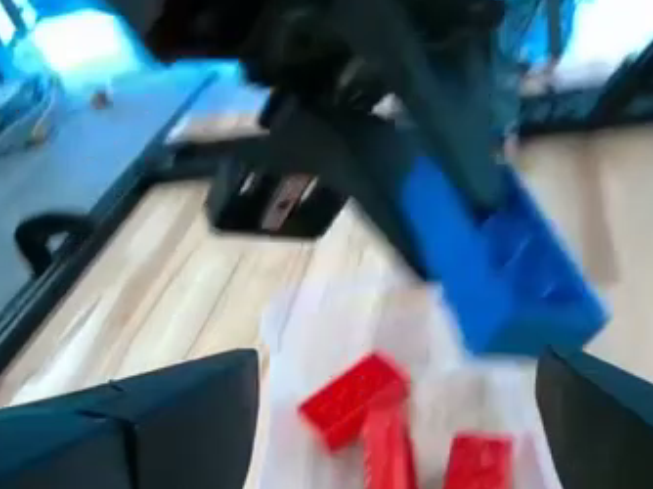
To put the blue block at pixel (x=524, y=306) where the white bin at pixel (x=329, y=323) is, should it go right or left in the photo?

left

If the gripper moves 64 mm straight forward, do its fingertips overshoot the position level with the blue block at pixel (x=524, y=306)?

yes

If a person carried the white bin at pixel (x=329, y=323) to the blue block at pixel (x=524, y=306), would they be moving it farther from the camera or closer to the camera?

closer

